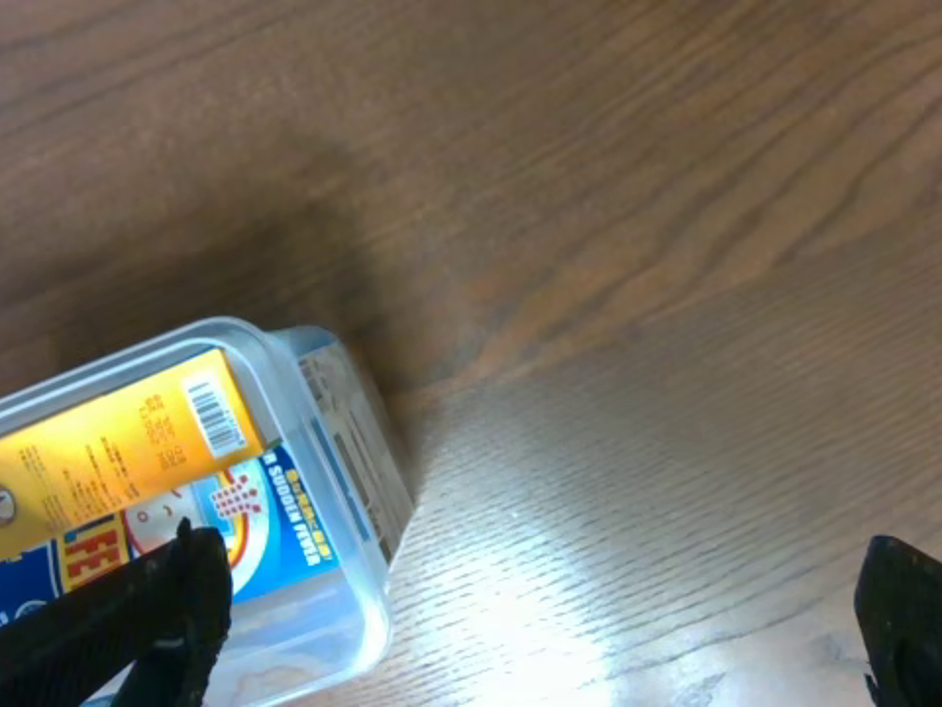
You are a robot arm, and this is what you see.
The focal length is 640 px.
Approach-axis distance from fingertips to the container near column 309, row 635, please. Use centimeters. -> 11.5cm
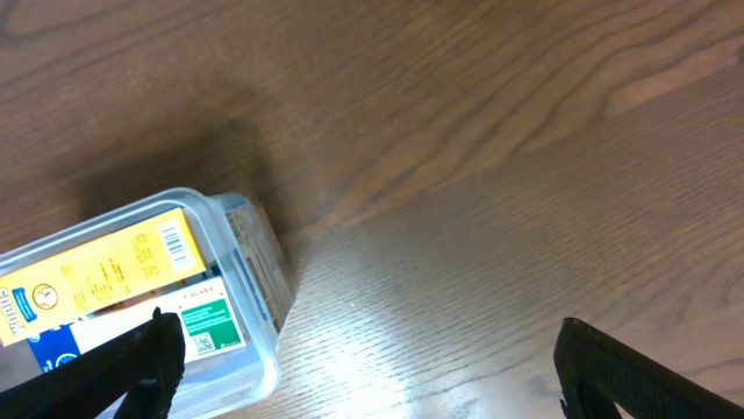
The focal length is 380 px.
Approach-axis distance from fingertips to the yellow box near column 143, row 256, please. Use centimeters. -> 11.4cm
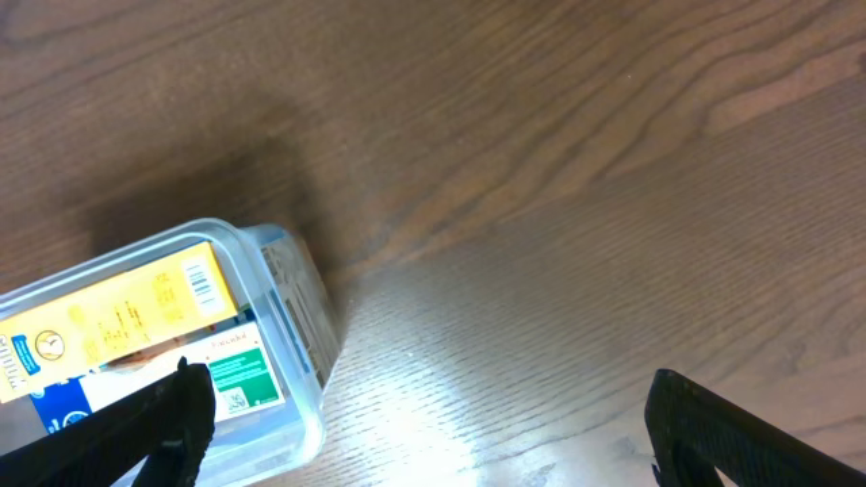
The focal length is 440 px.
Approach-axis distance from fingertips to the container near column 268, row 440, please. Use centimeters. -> 11.2cm
